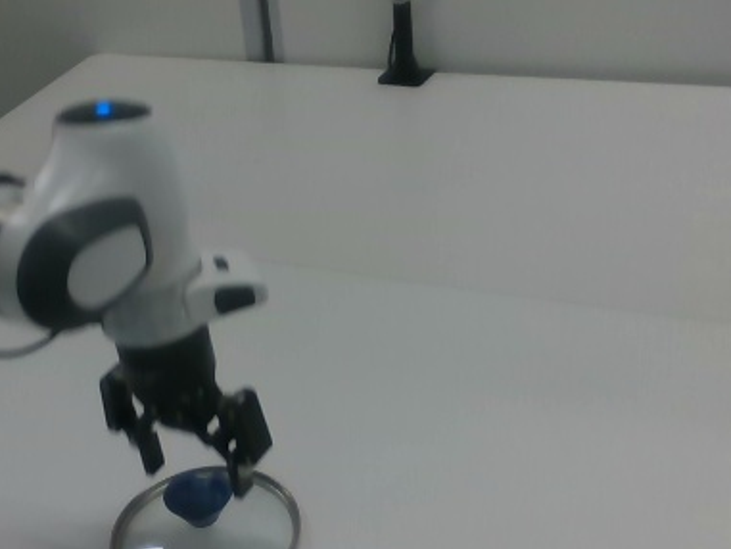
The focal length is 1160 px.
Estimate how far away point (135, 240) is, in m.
0.79
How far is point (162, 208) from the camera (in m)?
0.82
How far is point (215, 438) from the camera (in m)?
0.93
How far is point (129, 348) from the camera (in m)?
0.89
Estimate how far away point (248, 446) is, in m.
0.92
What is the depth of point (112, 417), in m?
0.99
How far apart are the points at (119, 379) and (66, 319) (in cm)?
20.0
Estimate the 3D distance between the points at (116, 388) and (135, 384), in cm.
6.7
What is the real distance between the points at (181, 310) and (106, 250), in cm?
10.9
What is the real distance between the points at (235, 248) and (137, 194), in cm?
13.4
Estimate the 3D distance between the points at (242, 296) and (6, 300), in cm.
19.4
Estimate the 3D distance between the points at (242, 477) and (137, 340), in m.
0.16
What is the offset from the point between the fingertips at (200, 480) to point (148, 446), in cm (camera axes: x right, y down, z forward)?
-4.5, -2.9, 0.5
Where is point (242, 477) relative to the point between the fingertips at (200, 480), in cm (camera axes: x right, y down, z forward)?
3.6, -0.9, -4.5
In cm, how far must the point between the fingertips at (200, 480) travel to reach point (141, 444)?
6.0
